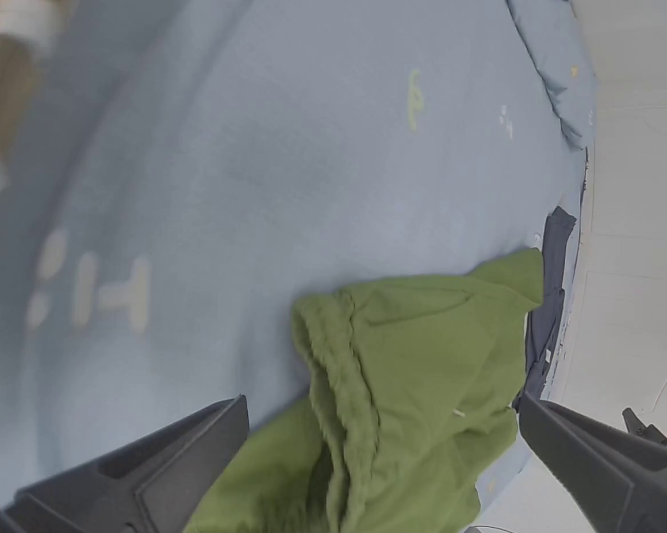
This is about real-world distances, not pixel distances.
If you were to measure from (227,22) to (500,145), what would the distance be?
0.321 m

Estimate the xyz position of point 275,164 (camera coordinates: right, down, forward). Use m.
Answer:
(-0.029, -0.050, 0.144)

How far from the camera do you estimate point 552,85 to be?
444 mm

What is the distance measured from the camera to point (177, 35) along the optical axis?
102 mm

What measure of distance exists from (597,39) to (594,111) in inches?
37.55

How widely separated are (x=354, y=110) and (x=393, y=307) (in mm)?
127

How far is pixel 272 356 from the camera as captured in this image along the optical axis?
15.4cm

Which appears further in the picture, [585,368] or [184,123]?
[585,368]

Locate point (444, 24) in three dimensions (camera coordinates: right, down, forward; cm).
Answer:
(9.6, -22.9, 21.8)

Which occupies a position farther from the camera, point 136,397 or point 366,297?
point 366,297

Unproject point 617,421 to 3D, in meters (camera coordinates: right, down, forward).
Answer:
(0.820, 0.482, 0.579)

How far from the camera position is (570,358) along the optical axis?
29.13 inches

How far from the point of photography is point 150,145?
106 mm

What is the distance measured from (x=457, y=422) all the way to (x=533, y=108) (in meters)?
0.501

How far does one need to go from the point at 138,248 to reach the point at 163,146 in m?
0.041

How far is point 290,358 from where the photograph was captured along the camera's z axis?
16.2cm

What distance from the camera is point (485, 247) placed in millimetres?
302

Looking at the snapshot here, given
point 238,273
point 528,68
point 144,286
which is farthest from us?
point 528,68

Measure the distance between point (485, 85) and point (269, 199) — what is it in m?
0.296

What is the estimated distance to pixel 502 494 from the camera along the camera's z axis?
599 mm

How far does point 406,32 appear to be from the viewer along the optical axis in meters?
0.190

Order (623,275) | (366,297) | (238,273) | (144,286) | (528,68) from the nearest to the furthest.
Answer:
(144,286) → (238,273) → (366,297) → (528,68) → (623,275)

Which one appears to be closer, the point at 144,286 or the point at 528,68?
the point at 144,286
